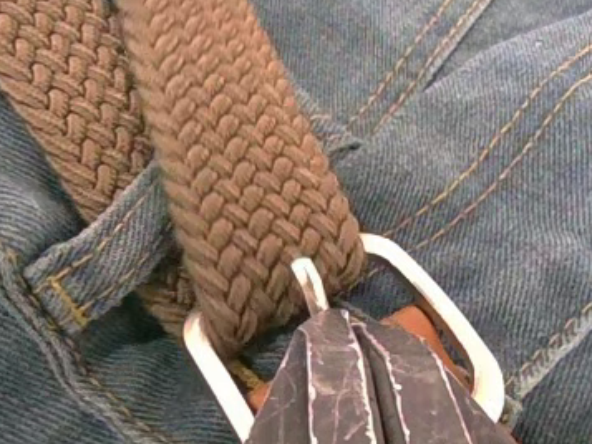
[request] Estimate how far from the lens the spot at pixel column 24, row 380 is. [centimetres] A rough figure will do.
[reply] Close to 11 centimetres.
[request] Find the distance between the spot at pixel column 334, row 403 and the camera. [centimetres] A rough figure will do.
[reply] 7 centimetres.
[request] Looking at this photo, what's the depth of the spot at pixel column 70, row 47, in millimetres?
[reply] 118 millimetres from the camera.
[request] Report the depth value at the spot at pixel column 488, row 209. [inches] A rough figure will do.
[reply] 5 inches or so.
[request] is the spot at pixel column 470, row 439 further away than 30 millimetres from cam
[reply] Yes.
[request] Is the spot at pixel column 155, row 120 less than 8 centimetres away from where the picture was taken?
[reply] No.
